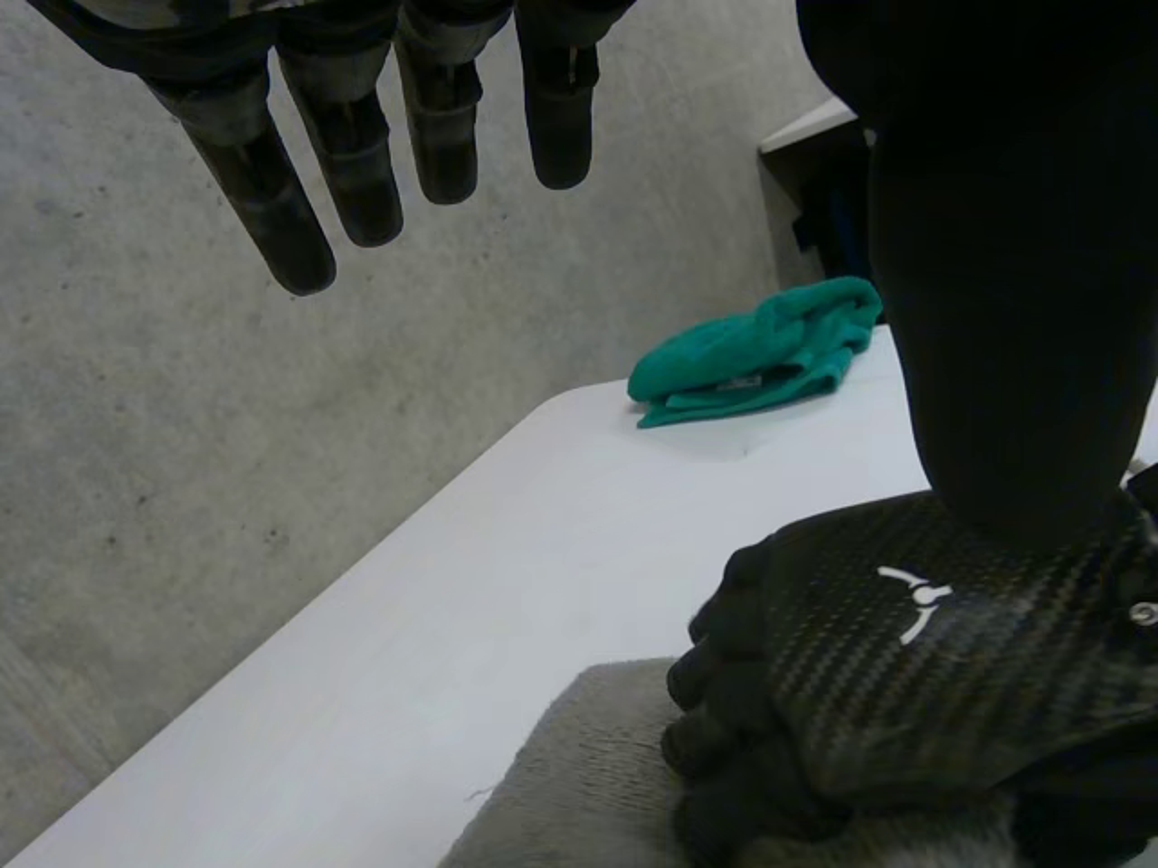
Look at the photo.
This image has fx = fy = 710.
| the green towel measured length | 24.6 centimeters |
| width across the green towel | 8.6 centimeters |
